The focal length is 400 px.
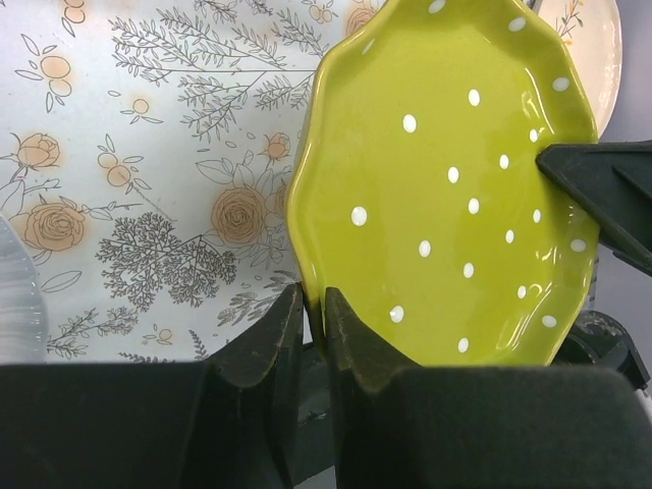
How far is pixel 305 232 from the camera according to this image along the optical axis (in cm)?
13.9

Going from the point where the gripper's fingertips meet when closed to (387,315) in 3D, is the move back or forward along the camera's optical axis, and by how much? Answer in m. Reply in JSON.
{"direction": "forward", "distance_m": 0.027}

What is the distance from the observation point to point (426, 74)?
0.170 meters

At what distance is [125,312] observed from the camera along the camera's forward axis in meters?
0.240

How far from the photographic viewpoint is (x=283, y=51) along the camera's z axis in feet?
0.889

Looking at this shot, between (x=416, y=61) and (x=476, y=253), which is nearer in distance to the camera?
(x=416, y=61)

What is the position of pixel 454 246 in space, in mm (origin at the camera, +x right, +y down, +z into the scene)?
(67, -1, 195)

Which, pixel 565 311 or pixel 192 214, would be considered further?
pixel 192 214

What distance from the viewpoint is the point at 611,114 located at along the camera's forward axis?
51.8cm

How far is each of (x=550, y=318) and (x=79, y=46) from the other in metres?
0.296

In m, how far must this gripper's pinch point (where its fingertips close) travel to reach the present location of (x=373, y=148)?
0.063

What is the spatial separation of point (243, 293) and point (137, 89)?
0.144m

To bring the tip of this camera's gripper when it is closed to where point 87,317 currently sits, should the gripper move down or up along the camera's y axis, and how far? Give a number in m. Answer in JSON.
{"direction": "down", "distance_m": 0.022}

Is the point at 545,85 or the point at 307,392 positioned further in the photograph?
the point at 307,392

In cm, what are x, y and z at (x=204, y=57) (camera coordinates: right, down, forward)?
(-7.0, -11.7, 24.3)

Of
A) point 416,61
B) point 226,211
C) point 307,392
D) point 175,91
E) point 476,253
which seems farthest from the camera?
point 307,392

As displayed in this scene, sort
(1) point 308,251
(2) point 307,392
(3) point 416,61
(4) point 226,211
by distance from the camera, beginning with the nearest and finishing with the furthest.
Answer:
(1) point 308,251 → (3) point 416,61 → (4) point 226,211 → (2) point 307,392

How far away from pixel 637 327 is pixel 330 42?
581 mm

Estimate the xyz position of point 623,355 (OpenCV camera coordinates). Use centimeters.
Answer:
(25.4, 8.9, 32.8)

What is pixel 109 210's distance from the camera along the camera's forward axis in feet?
0.745

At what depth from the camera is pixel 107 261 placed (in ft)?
0.756

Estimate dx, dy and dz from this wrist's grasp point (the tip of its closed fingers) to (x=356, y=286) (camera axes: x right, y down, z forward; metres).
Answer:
(0.017, -0.002, 0.014)

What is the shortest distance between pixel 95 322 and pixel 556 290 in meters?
0.270

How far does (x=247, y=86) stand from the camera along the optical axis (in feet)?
0.854

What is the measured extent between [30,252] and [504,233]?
9.96 inches

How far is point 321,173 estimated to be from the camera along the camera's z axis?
5.78 inches

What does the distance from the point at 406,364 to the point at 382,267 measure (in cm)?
9.3
